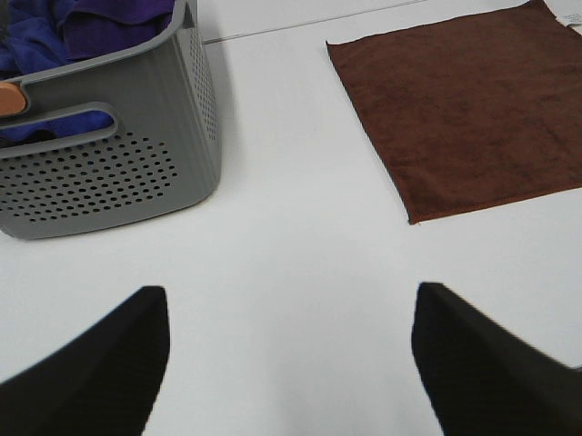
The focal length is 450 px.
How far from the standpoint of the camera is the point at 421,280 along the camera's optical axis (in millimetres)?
402

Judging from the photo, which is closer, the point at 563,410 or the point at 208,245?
the point at 563,410

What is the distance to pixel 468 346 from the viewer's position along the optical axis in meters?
0.090

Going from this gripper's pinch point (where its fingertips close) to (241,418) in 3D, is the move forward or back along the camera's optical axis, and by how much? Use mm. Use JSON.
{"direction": "forward", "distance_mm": 221}

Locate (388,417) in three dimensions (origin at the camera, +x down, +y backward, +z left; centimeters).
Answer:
(16.1, -33.2, -7.3)

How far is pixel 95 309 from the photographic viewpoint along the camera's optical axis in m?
0.414

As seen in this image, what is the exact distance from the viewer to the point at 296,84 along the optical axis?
61.0cm

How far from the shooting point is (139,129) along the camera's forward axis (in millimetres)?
378

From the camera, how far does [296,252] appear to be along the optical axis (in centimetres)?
43.4

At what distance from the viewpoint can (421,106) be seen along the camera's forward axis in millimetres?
555

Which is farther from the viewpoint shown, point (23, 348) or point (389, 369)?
point (23, 348)

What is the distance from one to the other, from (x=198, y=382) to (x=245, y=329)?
2.18 inches

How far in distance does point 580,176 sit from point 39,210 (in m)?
0.533

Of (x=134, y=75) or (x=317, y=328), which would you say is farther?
(x=317, y=328)

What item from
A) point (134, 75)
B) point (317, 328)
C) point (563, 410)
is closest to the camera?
point (563, 410)

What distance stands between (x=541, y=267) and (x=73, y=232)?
448 mm

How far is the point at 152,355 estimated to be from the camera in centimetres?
10.7

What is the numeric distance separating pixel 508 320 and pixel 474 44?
41.3 cm

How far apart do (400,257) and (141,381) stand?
34.7 centimetres

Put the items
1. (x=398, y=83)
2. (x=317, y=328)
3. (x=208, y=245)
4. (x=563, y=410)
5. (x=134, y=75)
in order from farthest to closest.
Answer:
(x=398, y=83)
(x=208, y=245)
(x=317, y=328)
(x=134, y=75)
(x=563, y=410)

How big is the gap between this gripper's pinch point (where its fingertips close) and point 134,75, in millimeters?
276

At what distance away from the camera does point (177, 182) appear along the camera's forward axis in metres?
0.440

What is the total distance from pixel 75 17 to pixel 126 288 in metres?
0.296

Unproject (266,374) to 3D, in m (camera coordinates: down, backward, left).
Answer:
(0.141, -0.360, 0.018)

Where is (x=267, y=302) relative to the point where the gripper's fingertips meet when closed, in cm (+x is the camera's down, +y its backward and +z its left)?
(6.1, -28.1, 1.9)

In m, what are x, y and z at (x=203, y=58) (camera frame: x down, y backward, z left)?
(-0.159, -0.513, 0.098)

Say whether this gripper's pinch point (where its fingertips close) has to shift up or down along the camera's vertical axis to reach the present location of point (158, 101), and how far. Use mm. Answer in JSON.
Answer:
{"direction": "up", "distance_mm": 110}
